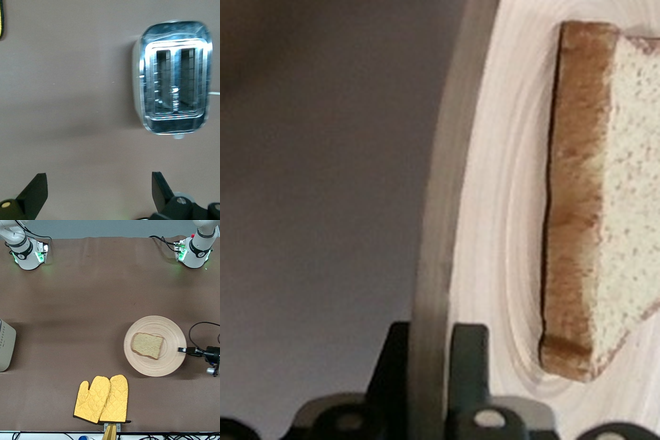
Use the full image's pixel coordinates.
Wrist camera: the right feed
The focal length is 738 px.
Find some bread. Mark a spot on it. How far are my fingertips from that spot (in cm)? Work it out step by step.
Where the fingertips would meet: at (435, 394), depth ~ 16.4 cm
Bread: at (634, 194), depth ~ 24.5 cm
Ahead = object depth - fingertip depth = 24.5 - 16.4 = 8.1 cm
Right of the fingertips ~ 6.1 cm
Down from the fingertips ~ -3.6 cm
Distance = sqrt(ahead**2 + right**2 + down**2) = sqrt(8.1**2 + 6.1**2 + (-3.6)**2) = 10.8 cm
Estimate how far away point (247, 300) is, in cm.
26.5
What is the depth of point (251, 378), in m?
0.28
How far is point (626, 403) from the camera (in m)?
0.29
